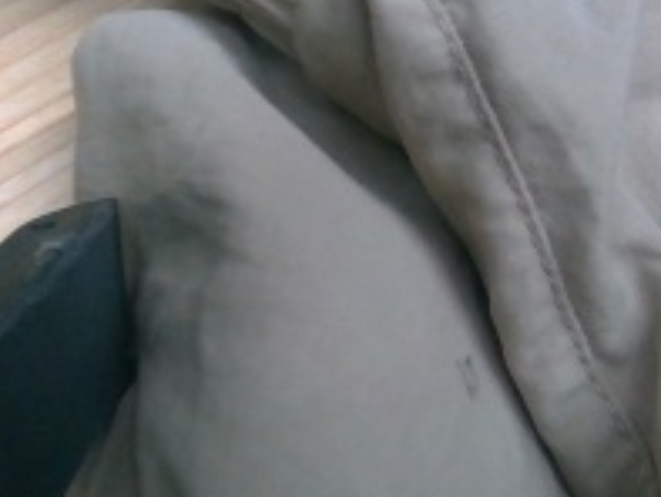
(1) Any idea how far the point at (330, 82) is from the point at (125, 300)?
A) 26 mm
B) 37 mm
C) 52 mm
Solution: B)
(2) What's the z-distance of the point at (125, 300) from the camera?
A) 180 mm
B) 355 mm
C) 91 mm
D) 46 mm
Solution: C)
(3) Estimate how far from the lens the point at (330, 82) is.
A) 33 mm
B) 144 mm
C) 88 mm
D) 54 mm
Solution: C)
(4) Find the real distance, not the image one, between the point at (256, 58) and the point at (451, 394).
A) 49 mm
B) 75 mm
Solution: A)
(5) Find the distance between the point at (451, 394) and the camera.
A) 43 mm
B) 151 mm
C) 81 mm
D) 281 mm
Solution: C)
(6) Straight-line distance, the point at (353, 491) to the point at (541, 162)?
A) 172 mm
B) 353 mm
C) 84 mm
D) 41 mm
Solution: D)
